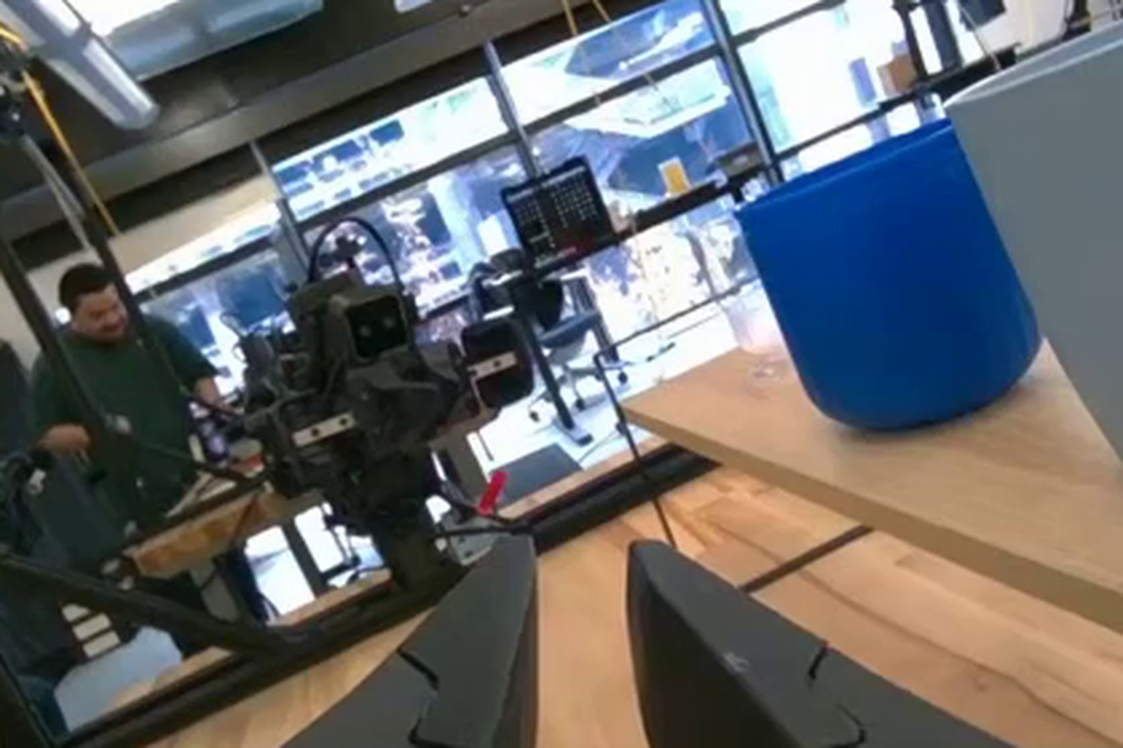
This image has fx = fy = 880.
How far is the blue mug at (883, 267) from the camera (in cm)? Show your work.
True span ≈ 9.3 cm
Opposite edges: (839, 161), (948, 420)
Span in the image = √((948 − 839)² + (420 − 161)²) = 281 px
Distance from the camera = focal length × true span ÷ span in the image = 880 × 9.3 ÷ 281 = 29.1 cm
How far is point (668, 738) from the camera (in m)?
0.091
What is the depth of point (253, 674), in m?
0.755
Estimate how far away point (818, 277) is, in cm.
27.8
